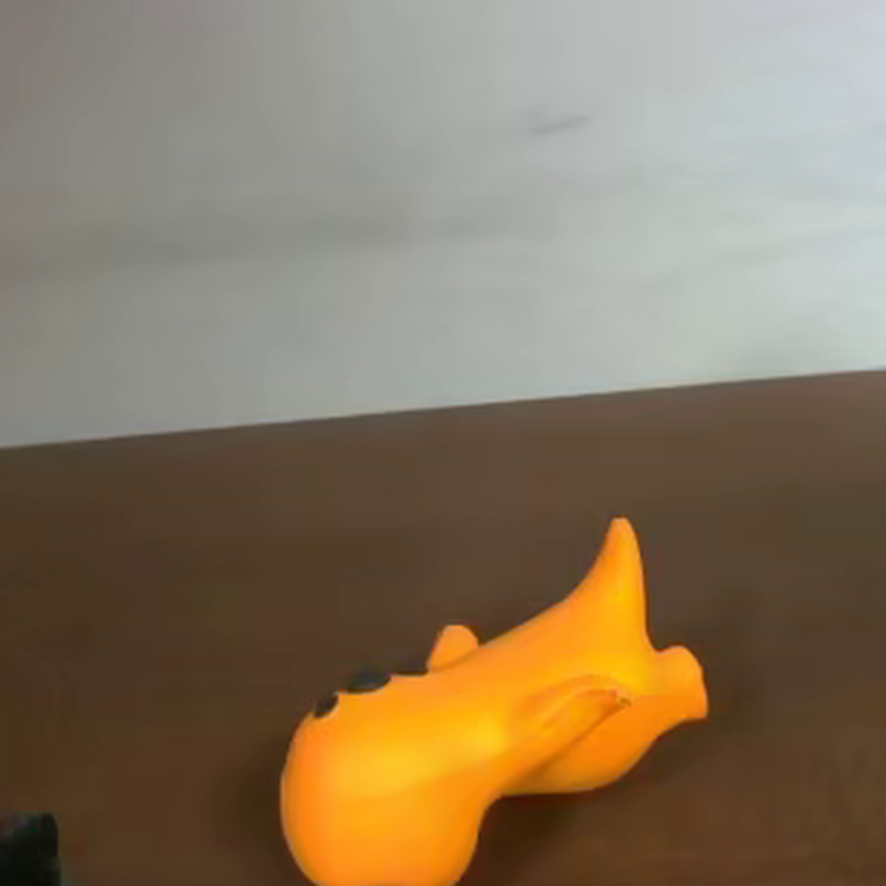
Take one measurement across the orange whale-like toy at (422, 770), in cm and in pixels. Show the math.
Physical span ~ 12.8 cm
Edges: (293, 849), (647, 635)
Apparent span = sqrt((647 - 293)**2 + (849 - 635)**2) = 414 px
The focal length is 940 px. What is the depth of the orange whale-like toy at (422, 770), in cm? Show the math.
Depth = focal length * physical span / apparent span = 940 * 12.8 / 414 = 29.1 cm
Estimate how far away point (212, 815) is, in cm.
33.9
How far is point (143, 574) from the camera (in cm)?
49.7
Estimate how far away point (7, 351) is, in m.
0.648
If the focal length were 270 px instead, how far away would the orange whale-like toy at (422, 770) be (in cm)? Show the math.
Depth = focal length * physical span / apparent span = 270 * 12.8 / 414 = 8.3 cm
